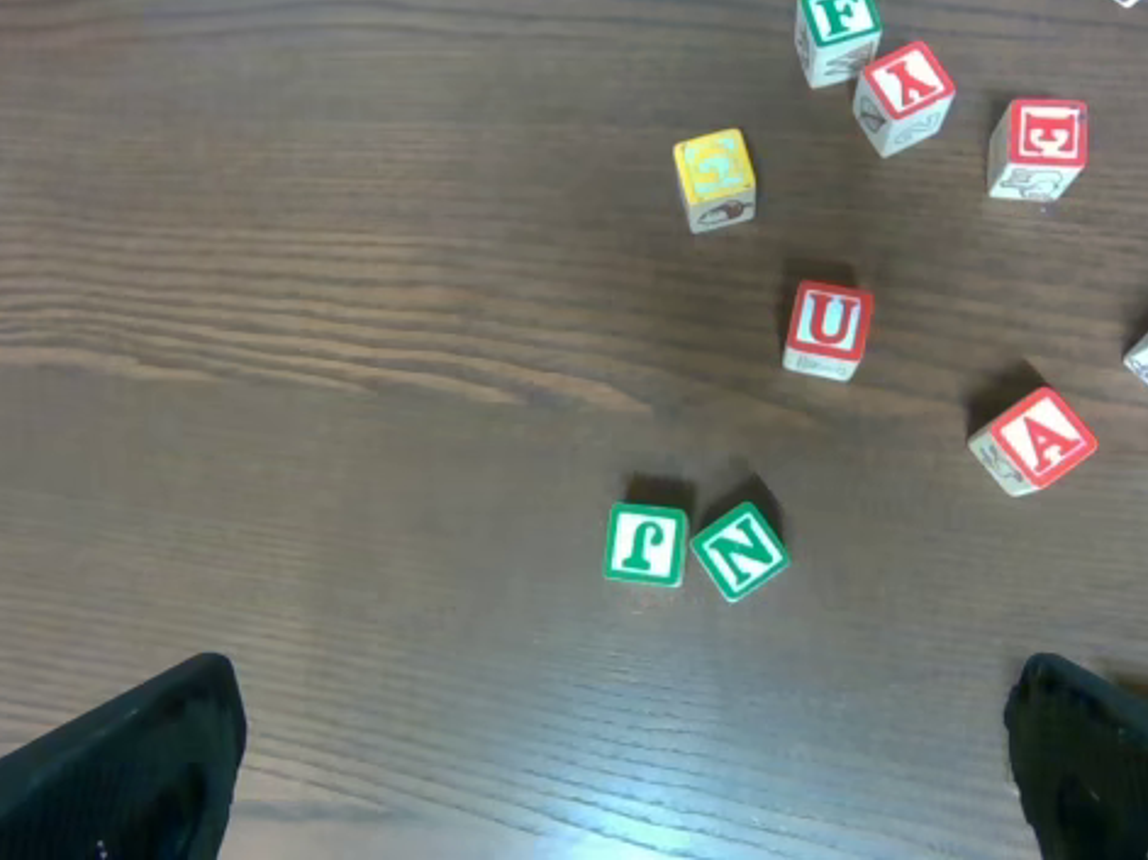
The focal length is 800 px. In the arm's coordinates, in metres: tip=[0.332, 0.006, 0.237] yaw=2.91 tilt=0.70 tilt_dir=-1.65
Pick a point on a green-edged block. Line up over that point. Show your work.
Green-edged block: pixel (739, 546)
Going straight down, the gripper lands at: (686, 638)
Gap right in the picture: about 0.023 m
Gap up in the picture: about 0.035 m
Picture right, in the arm's axes = (cos(yaw), sin(yaw)) = (cos(2.91), sin(2.91)) = (-0.973, 0.230)
Picture up, in the arm's axes = (-sin(yaw), cos(yaw)) = (-0.230, -0.973)
Move = gap right * picture right + gap up * picture up = 0.023 * (-0.973, 0.230) + 0.035 * (-0.230, -0.973) = (-0.030, -0.029) m
Target = tip + move = (0.332, 0.006) + (-0.030, -0.029) = (0.302, -0.023) m
Length of the move = sqrt((-0.030)^2 + (-0.029)^2) = 0.042 m
Lined up before the move (within 0.02 m)? 0.042 >= 0.02, so no
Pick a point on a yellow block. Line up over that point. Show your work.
Yellow block: pixel (712, 154)
Going straight down, the gripper lands at: (686, 638)
Gap right in the picture: about 0.016 m
Gap up in the picture: about 0.203 m
Picture right, in the arm's axes = (cos(yaw), sin(yaw)) = (cos(2.91), sin(2.91)) = (-0.973, 0.230)
Picture up, in the arm's axes = (-sin(yaw), cos(yaw)) = (-0.230, -0.973)
Move = gap right * picture right + gap up * picture up = 0.016 * (-0.973, 0.230) + 0.203 * (-0.230, -0.973) = (-0.062, -0.194) m
Target = tip + move = (0.332, 0.006) + (-0.062, -0.194) = (0.270, -0.188) m
Length of the move = sqrt((-0.062)^2 + (-0.194)^2) = 0.204 m
Lined up before the move (within 0.02 m)? 0.204 >= 0.02, so no
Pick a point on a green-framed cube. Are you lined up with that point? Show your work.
Green-framed cube: pixel (851, 30)
Going straight down, the gripper lands at: (686, 638)
Gap right in the picture: about 0.077 m
Gap up in the picture: about 0.260 m
Picture right, in the arm's axes = (cos(yaw), sin(yaw)) = (cos(2.91), sin(2.91)) = (-0.973, 0.230)
Picture up, in the arm's axes = (-sin(yaw), cos(yaw)) = (-0.230, -0.973)
Move = gap right * picture right + gap up * picture up = 0.077 * (-0.973, 0.230) + 0.260 * (-0.230, -0.973) = (-0.135, -0.235) m
Target = tip + move = (0.332, 0.006) + (-0.135, -0.235) = (0.197, -0.229) m
Length of the move = sqrt((-0.135)^2 + (-0.235)^2) = 0.271 m
Lined up (within 0.02 m)? 0.271 >= 0.02, so no
